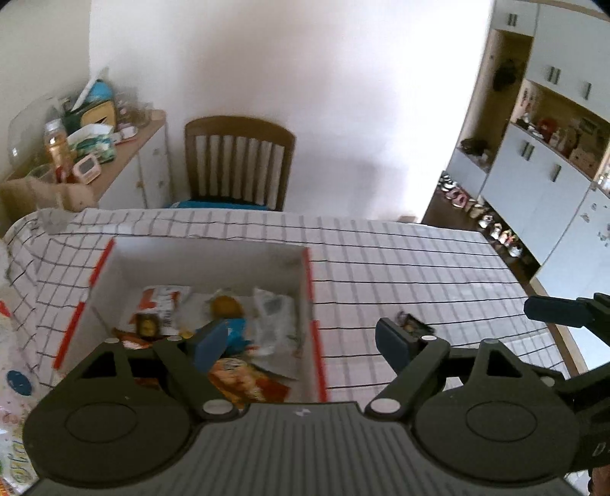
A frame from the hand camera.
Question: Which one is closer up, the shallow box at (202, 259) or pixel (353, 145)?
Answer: The shallow box at (202, 259).

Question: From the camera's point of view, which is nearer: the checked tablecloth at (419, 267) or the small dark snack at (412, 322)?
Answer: The small dark snack.

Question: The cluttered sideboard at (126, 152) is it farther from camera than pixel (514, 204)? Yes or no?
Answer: No.

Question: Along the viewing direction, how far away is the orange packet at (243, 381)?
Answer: About 26.2 cm.

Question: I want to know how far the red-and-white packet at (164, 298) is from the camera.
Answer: About 35.8 cm.

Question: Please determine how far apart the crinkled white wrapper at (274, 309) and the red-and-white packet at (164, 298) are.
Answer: About 15.5 cm.

